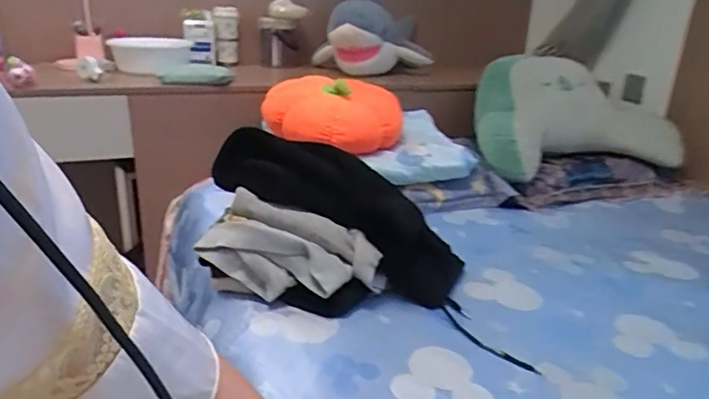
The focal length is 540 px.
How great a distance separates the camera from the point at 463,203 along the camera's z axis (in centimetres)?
131.8

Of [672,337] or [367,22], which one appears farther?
[367,22]

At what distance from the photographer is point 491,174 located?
135.4cm

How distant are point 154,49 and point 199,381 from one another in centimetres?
148.6

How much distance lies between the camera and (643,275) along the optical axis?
106.0 cm

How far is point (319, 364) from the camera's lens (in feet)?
2.446

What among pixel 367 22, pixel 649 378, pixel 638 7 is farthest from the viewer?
pixel 638 7

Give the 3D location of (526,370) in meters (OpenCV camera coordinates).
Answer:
(0.245, 0.243, 0.762)

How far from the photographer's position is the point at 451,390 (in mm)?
705

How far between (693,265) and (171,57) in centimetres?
141.1

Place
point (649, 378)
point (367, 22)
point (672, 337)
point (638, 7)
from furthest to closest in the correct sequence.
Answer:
point (638, 7) > point (367, 22) > point (672, 337) > point (649, 378)

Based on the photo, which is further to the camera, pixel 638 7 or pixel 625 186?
pixel 638 7

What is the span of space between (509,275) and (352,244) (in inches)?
13.61

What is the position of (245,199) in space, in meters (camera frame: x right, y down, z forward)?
(-0.183, -0.001, 0.897)

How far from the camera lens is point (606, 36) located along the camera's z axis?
2.099 m

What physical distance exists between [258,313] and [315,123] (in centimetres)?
49.7

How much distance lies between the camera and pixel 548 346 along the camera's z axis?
80.7 centimetres

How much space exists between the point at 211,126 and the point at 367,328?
2.556ft

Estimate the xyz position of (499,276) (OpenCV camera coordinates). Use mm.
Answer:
(274, 146, 1015)

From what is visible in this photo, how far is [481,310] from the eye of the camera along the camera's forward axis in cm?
90.5

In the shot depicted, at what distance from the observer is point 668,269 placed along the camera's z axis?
106.7 cm

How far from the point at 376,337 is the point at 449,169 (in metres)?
0.611

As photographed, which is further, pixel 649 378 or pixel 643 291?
pixel 643 291
